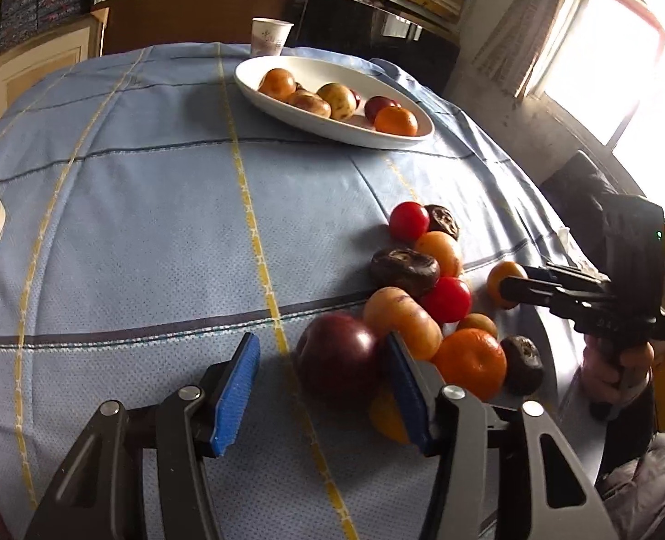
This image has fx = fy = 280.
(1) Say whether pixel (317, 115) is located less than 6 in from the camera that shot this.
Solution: nope
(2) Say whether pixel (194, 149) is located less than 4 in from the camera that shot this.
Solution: nope
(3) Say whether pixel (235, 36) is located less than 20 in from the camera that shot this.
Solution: nope
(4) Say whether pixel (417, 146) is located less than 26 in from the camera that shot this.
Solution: yep
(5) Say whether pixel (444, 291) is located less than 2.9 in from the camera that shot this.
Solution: nope
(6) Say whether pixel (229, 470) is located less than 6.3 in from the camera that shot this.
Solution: yep
